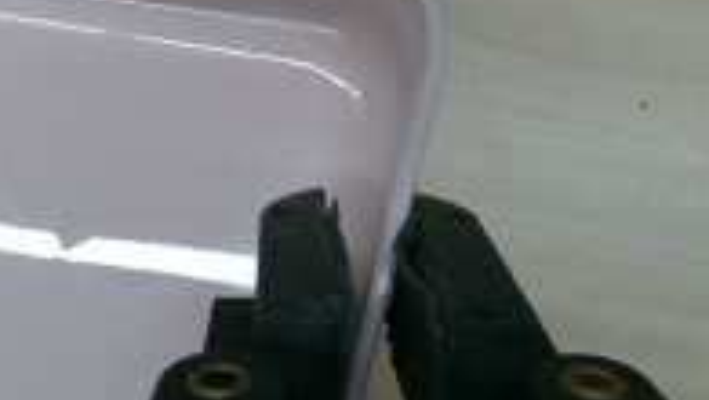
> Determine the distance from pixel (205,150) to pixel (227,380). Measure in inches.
4.1 inches
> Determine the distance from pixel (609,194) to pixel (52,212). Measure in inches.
5.3 inches
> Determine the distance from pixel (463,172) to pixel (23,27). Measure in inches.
4.5 inches
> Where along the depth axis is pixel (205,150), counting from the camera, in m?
0.171 meters
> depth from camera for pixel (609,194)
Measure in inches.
8.0 inches
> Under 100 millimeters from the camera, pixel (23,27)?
No
